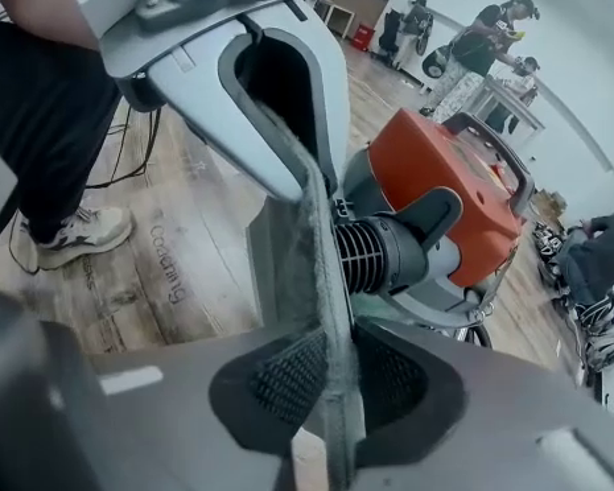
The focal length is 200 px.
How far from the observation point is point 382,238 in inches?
5.00

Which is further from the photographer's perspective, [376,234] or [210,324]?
[210,324]

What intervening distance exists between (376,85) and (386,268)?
2442 mm

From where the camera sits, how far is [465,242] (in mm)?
137

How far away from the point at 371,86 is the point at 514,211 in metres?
2.155

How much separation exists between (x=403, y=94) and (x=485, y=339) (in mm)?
2652

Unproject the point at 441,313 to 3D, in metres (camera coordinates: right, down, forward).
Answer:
(0.141, 0.078, 0.182)

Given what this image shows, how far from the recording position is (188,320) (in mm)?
409

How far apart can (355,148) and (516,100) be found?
6.207ft

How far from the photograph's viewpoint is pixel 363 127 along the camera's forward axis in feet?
3.332

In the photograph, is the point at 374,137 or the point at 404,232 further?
the point at 374,137

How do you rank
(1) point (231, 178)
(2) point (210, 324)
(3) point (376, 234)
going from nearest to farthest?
(3) point (376, 234) → (2) point (210, 324) → (1) point (231, 178)

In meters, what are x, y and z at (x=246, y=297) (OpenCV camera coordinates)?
(-0.141, 0.120, 0.463)

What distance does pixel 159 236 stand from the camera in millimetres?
465

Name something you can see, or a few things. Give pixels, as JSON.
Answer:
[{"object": "dust bag", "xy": [313, 246]}]

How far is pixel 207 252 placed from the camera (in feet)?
1.590

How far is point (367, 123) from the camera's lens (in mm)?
1062

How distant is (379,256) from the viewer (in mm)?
126
